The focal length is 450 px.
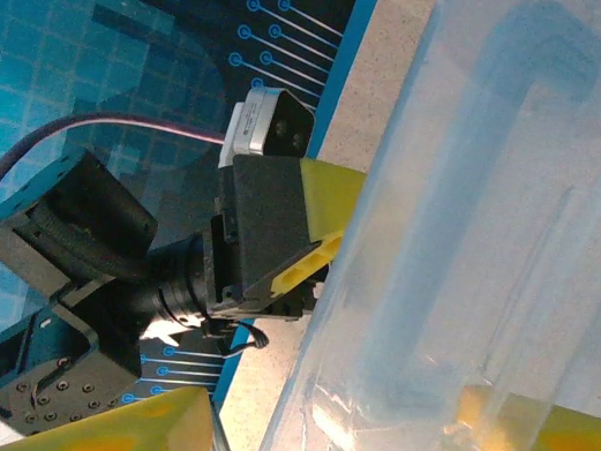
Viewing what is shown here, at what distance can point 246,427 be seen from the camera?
61.2cm

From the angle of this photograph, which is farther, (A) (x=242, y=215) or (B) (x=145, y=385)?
(B) (x=145, y=385)

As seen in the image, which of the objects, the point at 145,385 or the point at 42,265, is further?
the point at 145,385

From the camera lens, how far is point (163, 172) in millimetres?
625

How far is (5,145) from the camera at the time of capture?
55.1 cm

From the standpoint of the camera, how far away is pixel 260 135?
0.817 feet

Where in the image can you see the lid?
(498, 190)

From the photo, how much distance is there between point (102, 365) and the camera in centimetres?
25.9

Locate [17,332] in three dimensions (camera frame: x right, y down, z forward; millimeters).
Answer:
(-181, 69, 295)

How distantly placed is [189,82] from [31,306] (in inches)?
14.25

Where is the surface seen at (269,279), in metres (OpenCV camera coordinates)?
(-0.012, 0.021, 0.177)

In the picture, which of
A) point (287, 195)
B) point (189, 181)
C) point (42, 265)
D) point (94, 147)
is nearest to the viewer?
point (287, 195)

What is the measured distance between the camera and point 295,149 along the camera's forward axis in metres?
0.27

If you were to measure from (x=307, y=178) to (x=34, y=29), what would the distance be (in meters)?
0.51

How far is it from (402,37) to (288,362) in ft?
1.33

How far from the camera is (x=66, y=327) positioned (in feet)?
0.91

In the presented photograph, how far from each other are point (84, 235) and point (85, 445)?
18.5cm

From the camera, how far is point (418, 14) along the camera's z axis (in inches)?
19.37
